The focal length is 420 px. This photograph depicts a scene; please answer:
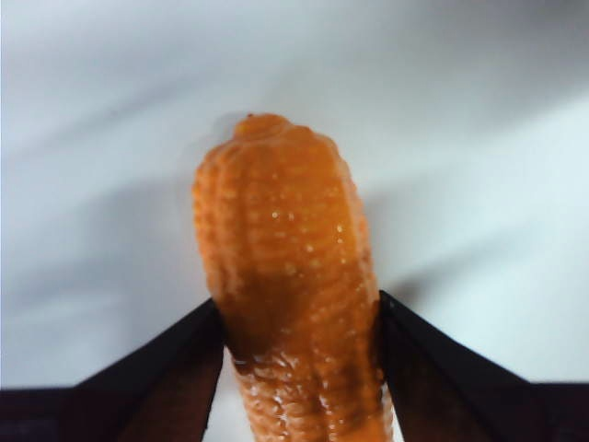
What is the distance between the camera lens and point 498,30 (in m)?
0.16

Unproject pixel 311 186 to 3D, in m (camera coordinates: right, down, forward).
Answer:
(0.003, -0.009, 0.106)

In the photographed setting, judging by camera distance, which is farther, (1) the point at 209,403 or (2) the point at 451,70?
(2) the point at 451,70

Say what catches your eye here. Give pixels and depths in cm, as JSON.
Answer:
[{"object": "corn", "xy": [281, 213], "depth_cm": 10.2}]

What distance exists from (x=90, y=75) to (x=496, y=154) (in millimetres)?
151

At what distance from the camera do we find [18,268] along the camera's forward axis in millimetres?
147

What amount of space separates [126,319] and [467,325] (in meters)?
0.13

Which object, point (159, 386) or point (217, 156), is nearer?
point (159, 386)

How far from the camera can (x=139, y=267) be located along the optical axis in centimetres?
15.2

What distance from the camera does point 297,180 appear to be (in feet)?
0.34

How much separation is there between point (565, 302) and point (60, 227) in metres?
0.19

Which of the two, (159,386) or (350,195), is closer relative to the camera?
(159,386)

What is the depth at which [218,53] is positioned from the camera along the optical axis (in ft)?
0.50

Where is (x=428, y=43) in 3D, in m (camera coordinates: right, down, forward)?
(0.047, -0.066, 0.156)

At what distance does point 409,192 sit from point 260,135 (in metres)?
0.07

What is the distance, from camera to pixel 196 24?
0.15 metres

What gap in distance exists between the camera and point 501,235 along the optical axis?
16.4cm

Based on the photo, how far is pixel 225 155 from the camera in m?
0.11
